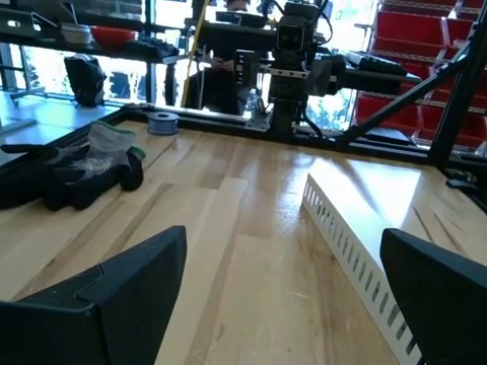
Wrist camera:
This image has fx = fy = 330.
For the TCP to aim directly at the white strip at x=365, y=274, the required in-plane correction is 9.9 centimetres to the right and 14.1 centimetres down.
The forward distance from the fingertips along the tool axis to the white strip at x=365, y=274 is 18.3 centimetres.
